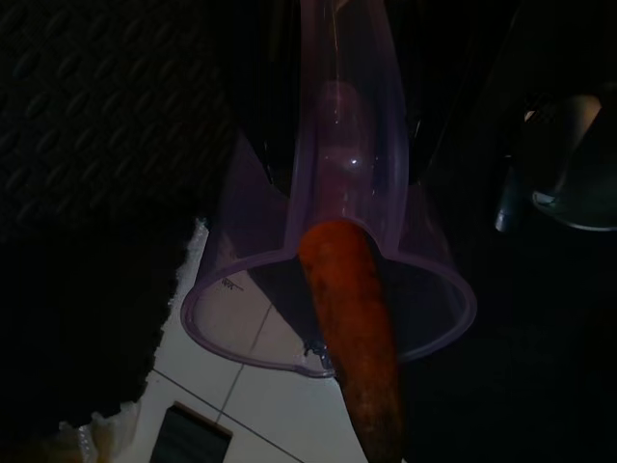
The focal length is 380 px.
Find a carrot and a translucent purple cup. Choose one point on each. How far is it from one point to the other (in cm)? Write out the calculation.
Carrot: pixel (335, 253), depth ≈ 7.5 cm
Translucent purple cup: pixel (352, 145), depth ≈ 7.6 cm
Gap in the image plane ≈ 2.2 cm
Depth gap = 7.6 - 7.5 = 0.1 cm
Distance = √(gap in the image plane² + depth gap²) = √(2.2² + 0.1²) = 2.2 cm
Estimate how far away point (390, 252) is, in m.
0.077
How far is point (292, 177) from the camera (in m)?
0.080
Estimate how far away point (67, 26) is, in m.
0.353
